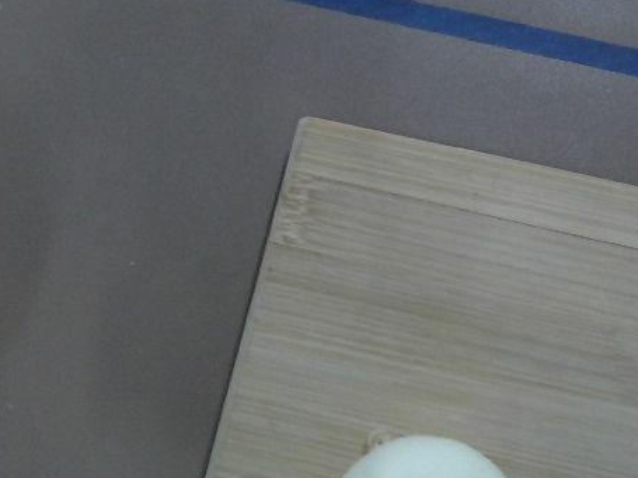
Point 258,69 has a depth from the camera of 221 millimetres.
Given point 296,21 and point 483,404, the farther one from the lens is point 296,21.
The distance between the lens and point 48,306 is 213 millimetres.
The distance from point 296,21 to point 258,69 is 22 millimetres.
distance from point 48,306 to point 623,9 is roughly 217 millimetres
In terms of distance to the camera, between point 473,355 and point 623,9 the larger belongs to point 623,9.
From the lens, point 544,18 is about 219 millimetres away.
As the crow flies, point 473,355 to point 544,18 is 120 millimetres.
